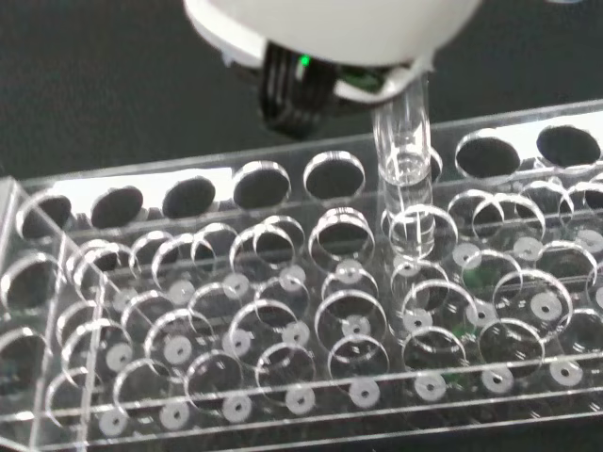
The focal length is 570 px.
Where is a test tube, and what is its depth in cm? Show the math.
Position in the image: (400, 122)
Endpoints: (379, 169), (430, 165)
Span in the image = √((430 − 379)² + (169 − 165)²) = 51 px
Physical span ≈ 1.6 cm
Depth = focal length × physical span ÷ span in the image = 570 × 1.6 ÷ 51 = 17.9 cm
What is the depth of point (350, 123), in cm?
28.3
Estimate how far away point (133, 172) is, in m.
0.20
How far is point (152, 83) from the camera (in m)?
0.32
